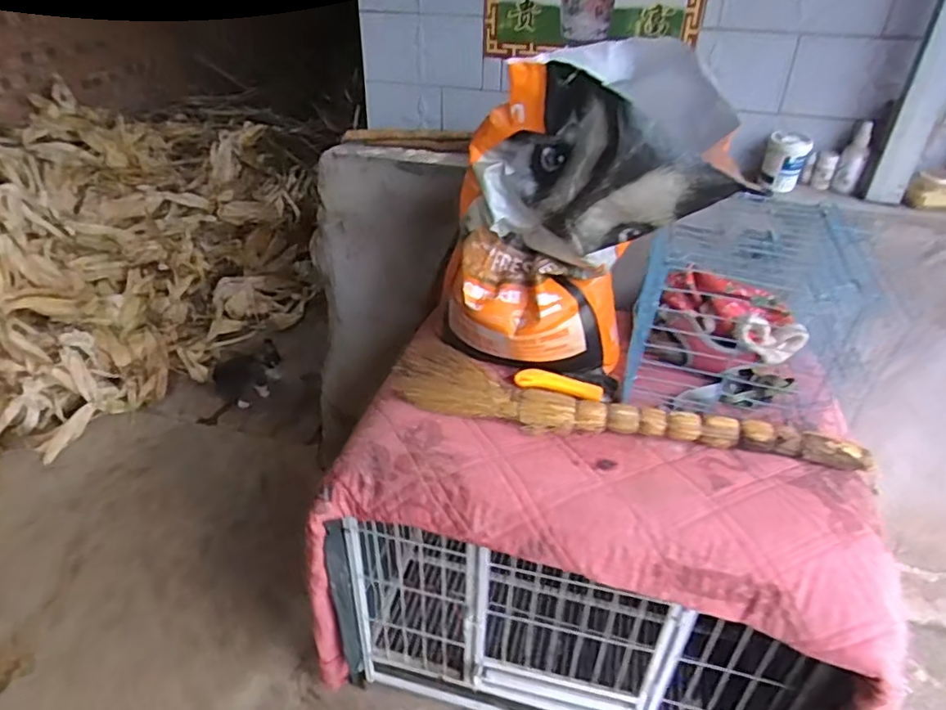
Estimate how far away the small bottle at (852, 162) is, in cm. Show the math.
Edge pixels: (866, 119), (841, 194)
True span ~ 13.8 cm
Span in the image = sqrt((866 - 841)**2 + (194 - 119)**2) = 79 px
Focal length ~ 610 px
Distance from the camera = focal length * true span / span in the image = 610 * 13.8 / 79 = 106.6 cm
